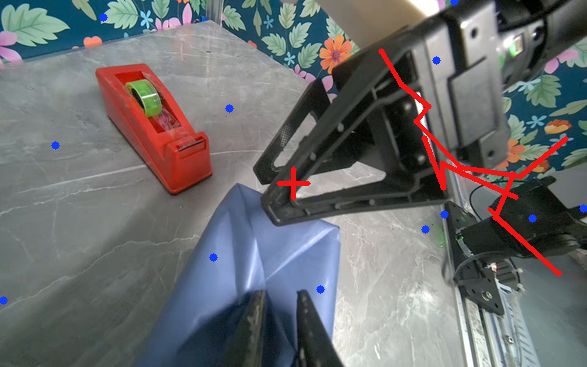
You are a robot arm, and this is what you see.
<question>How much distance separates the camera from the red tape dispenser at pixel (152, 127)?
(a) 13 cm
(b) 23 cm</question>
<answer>b</answer>
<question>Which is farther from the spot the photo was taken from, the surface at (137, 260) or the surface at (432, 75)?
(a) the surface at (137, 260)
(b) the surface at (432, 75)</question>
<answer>a</answer>
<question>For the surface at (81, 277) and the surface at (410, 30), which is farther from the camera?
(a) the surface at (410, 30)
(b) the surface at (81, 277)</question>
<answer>b</answer>
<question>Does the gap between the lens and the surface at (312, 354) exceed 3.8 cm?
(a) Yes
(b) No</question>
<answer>a</answer>
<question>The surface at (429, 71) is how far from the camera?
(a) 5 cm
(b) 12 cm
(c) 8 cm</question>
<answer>c</answer>
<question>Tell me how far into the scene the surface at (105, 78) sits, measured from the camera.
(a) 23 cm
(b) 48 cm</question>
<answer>a</answer>
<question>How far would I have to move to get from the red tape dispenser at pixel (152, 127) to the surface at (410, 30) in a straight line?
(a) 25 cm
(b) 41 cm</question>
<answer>a</answer>
